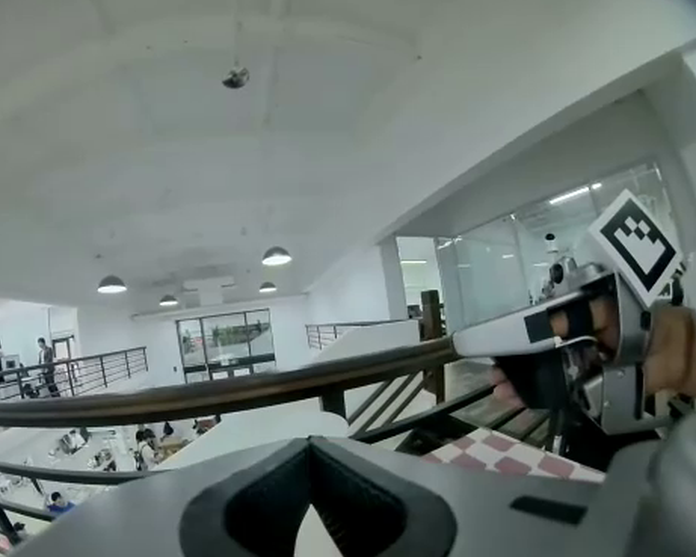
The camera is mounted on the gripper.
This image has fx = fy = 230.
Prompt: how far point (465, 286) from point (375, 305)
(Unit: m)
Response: 1.82 metres

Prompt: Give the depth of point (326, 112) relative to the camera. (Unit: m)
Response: 2.68 metres

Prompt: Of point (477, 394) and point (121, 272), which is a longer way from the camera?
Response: point (121, 272)

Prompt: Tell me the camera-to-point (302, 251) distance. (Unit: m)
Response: 5.40 metres

